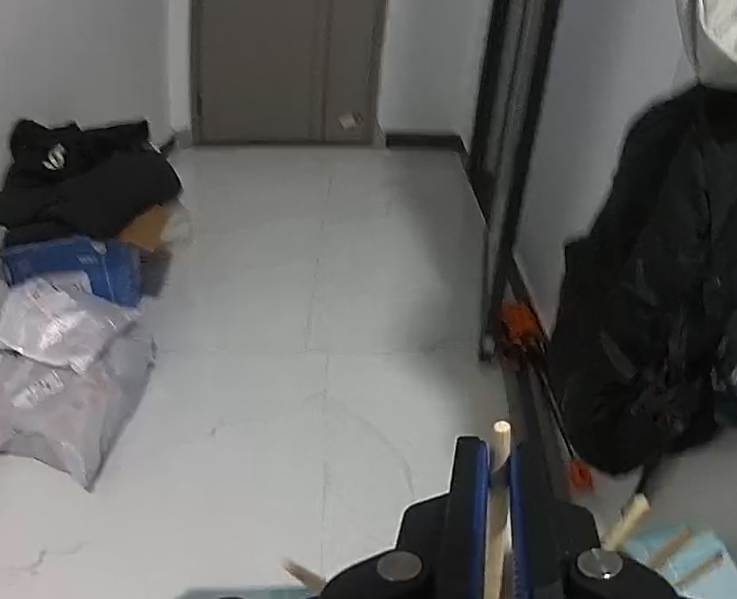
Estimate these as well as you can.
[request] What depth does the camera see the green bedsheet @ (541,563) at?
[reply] not found
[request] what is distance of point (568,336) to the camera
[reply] about 65.6 cm
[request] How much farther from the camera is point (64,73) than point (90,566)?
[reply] about 55.3 cm
